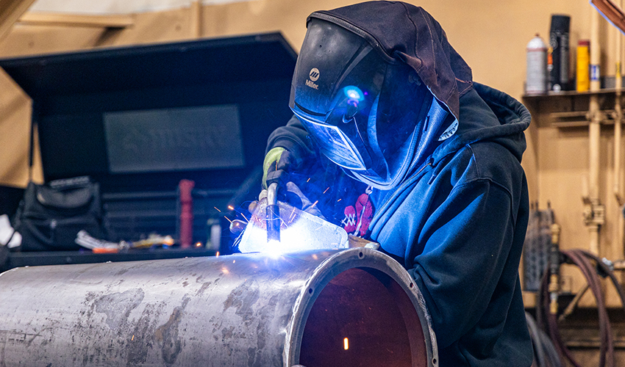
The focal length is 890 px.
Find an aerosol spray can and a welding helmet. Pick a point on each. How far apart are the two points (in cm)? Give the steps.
Aerosol spray can: at (559, 52), depth ≈ 279.2 cm
Welding helmet: at (362, 106), depth ≈ 154.2 cm
Gap across the image ≈ 74.0 cm
Depth gap = 279.2 - 154.2 = 125.0 cm
Distance = √(gap across the image² + depth gap²) = √(74.0² + 125.0²) = 145.3 cm
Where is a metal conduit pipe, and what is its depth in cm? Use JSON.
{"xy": [594, 142], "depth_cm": 278.3}
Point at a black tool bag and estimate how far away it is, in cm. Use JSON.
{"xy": [59, 214], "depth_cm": 311.5}
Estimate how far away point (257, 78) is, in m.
3.033
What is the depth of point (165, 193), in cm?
318.3
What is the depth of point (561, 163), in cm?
287.2
